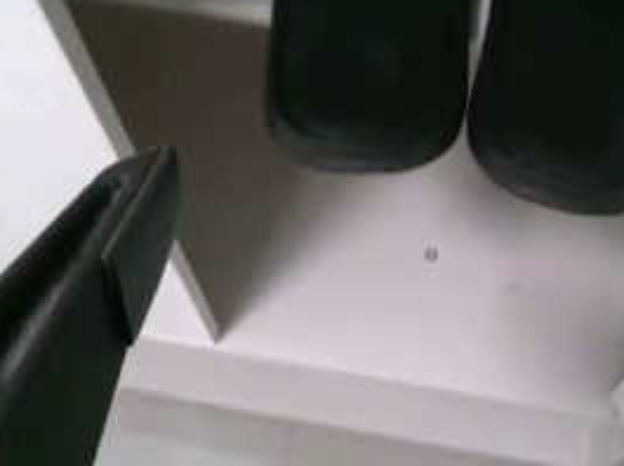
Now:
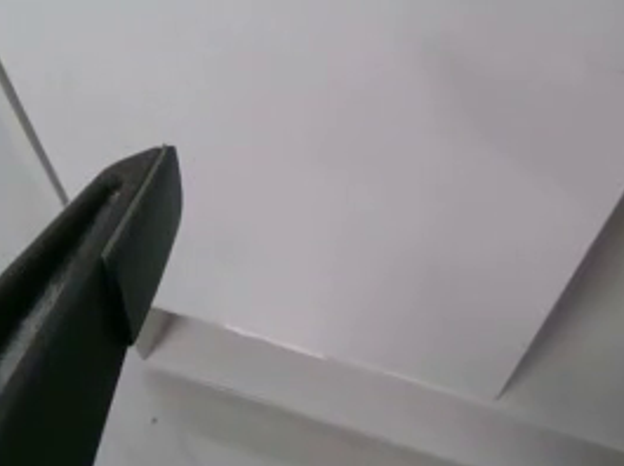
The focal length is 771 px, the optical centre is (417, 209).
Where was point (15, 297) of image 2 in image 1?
on the gripper
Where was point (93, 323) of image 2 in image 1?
on the gripper
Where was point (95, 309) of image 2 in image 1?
on the gripper
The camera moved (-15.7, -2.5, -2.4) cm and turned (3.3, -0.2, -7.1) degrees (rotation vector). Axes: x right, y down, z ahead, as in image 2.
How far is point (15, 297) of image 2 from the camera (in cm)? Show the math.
Match in image 1: it moves with the camera, so can't triangulate
Depth ≈ 8.5 cm
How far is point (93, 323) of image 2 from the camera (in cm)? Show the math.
Match in image 1: it moves with the camera, so can't triangulate
Depth ≈ 9.2 cm
